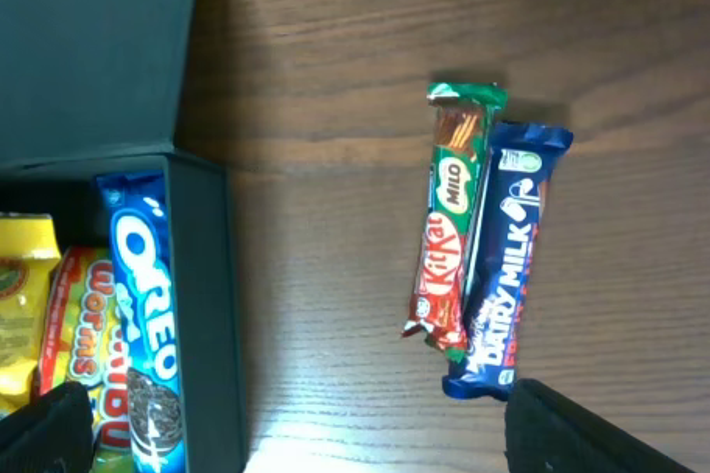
The gripper's remaining advance to be level with the KitKat bar located at (467, 103) is 18.7 cm.
The straight-line distance between the gripper tips and the Oreo pack located at (131, 190) is 20.0 cm.
The end effector points straight at the KitKat bar located at (467, 103) after shifting 8.7 cm to the right and 2.7 cm up.
